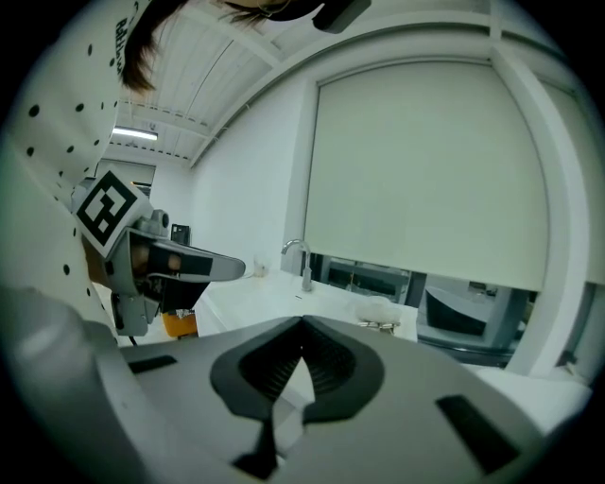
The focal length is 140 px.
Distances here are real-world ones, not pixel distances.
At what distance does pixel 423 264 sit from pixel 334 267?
96.3 centimetres

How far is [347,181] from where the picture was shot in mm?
822

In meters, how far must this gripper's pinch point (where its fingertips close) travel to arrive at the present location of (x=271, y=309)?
0.49

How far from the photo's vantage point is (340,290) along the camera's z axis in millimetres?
665

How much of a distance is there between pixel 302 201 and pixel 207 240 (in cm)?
162.1

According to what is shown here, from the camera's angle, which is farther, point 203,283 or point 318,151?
point 318,151

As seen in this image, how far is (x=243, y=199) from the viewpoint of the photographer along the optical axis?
1.21 meters

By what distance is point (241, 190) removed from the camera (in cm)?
124.4

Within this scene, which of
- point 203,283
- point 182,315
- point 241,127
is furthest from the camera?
point 241,127

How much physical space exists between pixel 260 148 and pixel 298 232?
0.83 metres

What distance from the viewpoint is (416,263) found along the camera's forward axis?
596mm

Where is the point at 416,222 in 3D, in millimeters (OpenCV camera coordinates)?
(554, -98, 600)

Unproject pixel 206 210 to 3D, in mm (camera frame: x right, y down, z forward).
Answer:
(-1508, -491, 1908)

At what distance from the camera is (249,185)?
116.5cm

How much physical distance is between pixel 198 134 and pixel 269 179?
2293mm

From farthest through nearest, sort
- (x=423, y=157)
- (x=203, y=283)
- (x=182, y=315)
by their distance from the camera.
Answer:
(x=182, y=315) > (x=423, y=157) > (x=203, y=283)

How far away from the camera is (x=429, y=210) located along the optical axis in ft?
1.83

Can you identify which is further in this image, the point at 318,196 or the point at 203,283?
the point at 318,196

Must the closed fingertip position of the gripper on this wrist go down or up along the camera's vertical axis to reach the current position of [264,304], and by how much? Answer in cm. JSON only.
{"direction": "down", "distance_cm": 21.1}

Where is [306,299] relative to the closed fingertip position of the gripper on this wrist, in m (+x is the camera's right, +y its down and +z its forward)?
(0.016, 0.214, 0.536)

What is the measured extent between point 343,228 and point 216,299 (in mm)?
760

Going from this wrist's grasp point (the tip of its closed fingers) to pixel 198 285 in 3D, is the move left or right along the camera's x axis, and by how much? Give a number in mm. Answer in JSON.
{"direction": "left", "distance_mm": 115}

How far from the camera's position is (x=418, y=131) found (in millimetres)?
551

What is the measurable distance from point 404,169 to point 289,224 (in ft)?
2.46

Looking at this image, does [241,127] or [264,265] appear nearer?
[264,265]

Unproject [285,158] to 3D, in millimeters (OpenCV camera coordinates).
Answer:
(-139, -589, 909)

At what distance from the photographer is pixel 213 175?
1.85 metres
